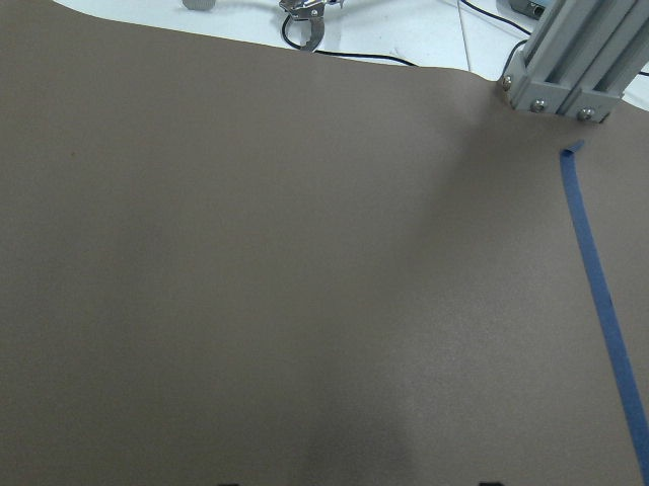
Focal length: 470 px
**Question:** Distance of the spot at pixel x=505, y=159 from the lens?
**Answer:** 28.6 cm

**Question:** For this image, determine the depth of the spot at pixel x=195, y=251.
**Answer:** 22.2 cm

**Question:** Is the spot at pixel x=633, y=335 less than 10 cm away from where the picture was taken? Return a boolean.
**Answer:** false

**Question:** How far back from the lens is the spot at pixel x=94, y=205?
**Answer:** 22.8 cm

